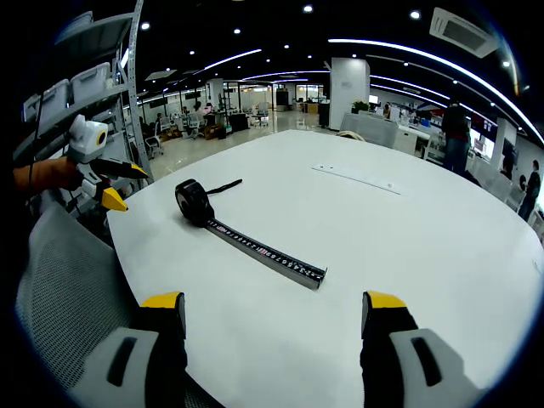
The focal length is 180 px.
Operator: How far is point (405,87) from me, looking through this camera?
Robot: That's 148.5 in.
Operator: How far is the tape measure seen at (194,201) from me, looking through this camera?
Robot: That's 12.6 in.
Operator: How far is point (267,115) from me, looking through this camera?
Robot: That's 210.9 in.
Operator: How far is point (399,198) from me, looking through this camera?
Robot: That's 16.2 in.
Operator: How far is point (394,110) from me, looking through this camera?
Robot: That's 142.1 in.
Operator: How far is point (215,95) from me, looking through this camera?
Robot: That's 203.9 in.
